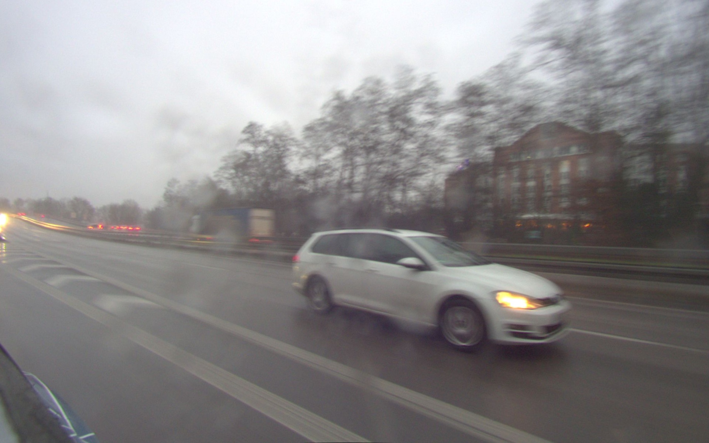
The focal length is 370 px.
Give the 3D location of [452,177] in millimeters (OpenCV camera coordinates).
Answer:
(9196, -3724, 32581)

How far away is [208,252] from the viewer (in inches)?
959

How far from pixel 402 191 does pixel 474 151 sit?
7621 millimetres

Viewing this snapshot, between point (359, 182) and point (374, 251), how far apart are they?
34.3m

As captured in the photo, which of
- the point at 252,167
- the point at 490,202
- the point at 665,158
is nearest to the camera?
the point at 665,158

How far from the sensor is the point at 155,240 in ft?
104

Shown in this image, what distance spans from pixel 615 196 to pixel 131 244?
39.7m

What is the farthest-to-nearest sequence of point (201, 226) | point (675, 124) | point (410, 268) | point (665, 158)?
point (201, 226), point (665, 158), point (675, 124), point (410, 268)

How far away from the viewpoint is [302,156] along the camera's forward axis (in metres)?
62.9

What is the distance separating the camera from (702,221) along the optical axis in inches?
1045

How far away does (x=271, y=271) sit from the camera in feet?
42.9

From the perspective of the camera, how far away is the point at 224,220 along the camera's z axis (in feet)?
143

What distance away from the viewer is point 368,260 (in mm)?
5683

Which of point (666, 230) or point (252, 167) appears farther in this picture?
point (252, 167)

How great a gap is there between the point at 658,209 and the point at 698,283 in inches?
1085

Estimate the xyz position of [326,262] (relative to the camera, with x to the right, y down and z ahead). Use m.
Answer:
(-0.38, 0.68, 6.09)

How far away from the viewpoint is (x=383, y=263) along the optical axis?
18.4 feet

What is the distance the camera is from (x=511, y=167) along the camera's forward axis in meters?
28.5

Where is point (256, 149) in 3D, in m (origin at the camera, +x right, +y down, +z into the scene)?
(-15.21, -11.32, 60.82)

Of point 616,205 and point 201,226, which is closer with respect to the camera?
point 616,205

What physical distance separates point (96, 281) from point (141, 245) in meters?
28.3

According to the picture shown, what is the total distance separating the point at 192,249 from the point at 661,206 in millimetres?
34501
